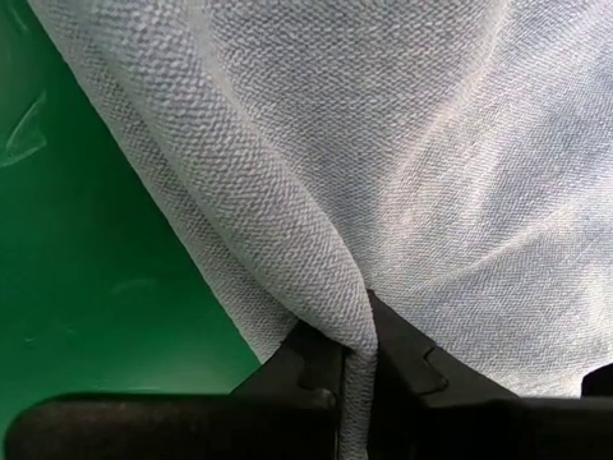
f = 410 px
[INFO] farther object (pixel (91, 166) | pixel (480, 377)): Pixel (91, 166).
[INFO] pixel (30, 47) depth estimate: 76 millimetres.
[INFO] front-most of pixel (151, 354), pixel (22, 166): Pixel (22, 166).
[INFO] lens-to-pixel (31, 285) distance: 82 millimetres.
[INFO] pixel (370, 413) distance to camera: 79 millimetres.
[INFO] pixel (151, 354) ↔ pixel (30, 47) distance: 71 millimetres.
